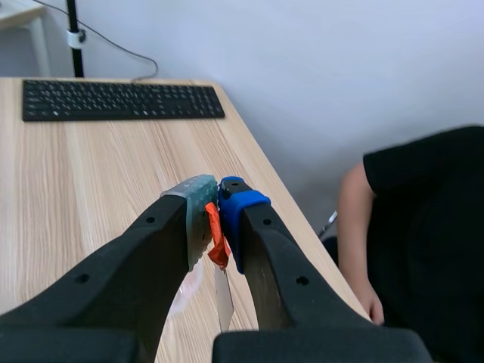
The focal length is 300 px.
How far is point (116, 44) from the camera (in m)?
0.828
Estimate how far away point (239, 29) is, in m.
0.714
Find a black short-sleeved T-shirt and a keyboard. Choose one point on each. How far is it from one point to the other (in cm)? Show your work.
Black short-sleeved T-shirt: pixel (426, 231), depth ≈ 59.1 cm
Keyboard: pixel (49, 100), depth ≈ 57.7 cm
Difference across the image ≈ 79.5 cm
Depth difference = 59.1 - 57.7 = 1.4 cm
Total distance = √(difference across the image² + depth difference²) = √(79.5² + 1.4²) = 79.5 cm
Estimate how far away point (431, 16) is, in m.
0.593
